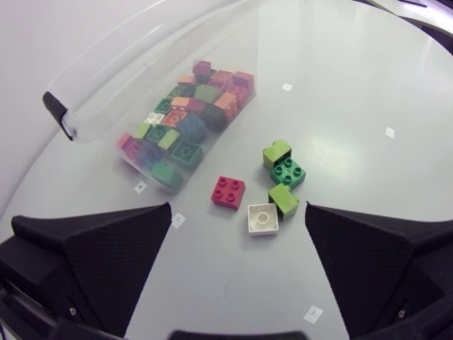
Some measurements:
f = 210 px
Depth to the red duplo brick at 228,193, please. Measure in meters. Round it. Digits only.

0.24

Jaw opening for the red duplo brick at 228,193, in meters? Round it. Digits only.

0.03

